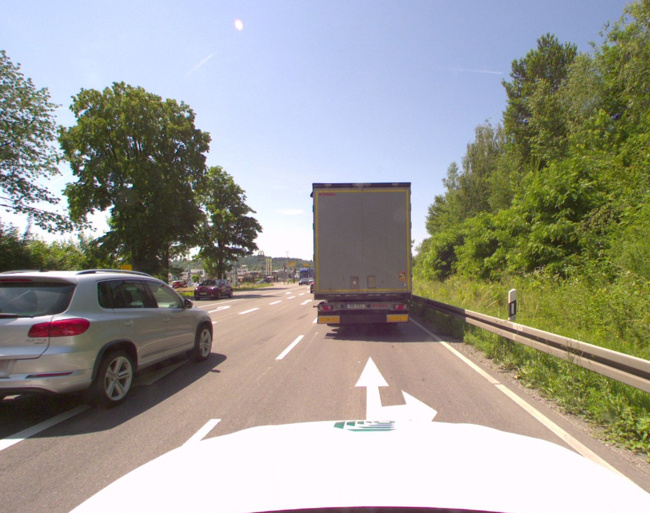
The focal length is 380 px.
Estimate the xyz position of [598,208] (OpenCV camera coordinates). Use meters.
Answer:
(9.45, -1.65, 12.28)

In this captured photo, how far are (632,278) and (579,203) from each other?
6.29 meters

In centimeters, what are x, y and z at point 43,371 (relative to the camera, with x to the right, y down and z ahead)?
(-262, 108, 378)

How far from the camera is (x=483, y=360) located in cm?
662

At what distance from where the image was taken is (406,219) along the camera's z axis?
9696mm

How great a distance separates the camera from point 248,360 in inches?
285

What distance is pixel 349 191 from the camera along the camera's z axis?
986 cm

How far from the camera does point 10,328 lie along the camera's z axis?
3688 millimetres

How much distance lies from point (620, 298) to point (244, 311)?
47.6 ft

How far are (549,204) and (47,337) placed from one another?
15172 mm

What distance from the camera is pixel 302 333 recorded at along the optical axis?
10709 mm

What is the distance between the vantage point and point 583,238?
12194 millimetres

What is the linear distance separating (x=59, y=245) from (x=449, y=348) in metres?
36.3

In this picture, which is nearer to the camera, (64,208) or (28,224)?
(28,224)

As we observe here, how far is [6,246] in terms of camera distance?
25.6 meters

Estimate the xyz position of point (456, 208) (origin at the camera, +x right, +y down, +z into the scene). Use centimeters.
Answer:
(1306, -458, 3636)

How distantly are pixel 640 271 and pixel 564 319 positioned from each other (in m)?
2.25

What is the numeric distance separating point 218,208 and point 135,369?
5450 centimetres

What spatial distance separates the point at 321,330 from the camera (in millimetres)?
10262

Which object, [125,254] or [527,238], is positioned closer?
[527,238]

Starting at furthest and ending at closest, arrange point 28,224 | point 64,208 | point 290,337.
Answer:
point 64,208 → point 28,224 → point 290,337

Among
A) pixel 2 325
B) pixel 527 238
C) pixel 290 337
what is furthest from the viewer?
pixel 527 238

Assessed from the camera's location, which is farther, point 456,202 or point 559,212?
point 456,202
